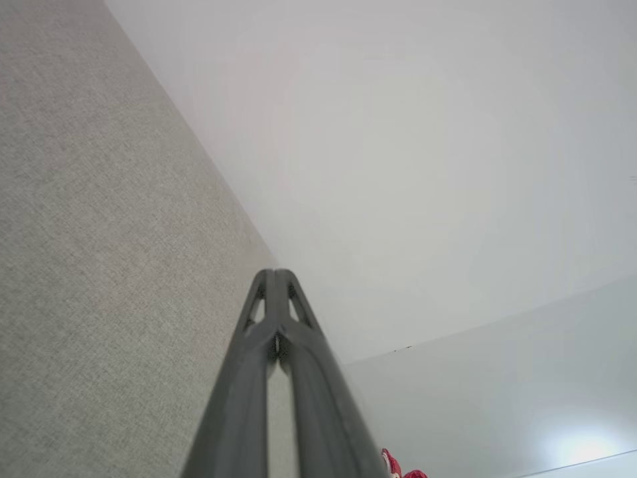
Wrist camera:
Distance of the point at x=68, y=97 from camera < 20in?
Yes
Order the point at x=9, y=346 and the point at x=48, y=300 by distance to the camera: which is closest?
The point at x=9, y=346
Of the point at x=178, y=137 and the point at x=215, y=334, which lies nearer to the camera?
The point at x=215, y=334
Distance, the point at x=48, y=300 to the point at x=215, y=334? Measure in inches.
4.8in
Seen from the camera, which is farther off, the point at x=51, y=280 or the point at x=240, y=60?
The point at x=240, y=60
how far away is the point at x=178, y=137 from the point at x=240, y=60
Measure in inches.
9.3in
